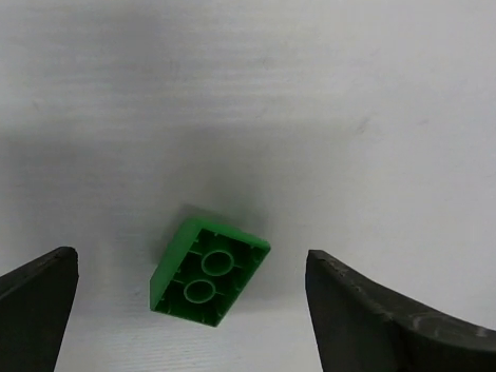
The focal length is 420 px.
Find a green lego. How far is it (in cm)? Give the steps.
Pixel: (210, 259)
Edge pixels: (164, 252), (240, 292)
Size in pixels = √((240 − 164)² + (292 − 252)²) = 86 px
Real size ≈ 3.6 cm
Depth = focal length × real size ÷ size in pixels = 420 × 3.6 ÷ 86 = 17.6 cm
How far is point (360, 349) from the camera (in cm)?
9.6
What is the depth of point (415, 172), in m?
0.18
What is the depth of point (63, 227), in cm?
17.0
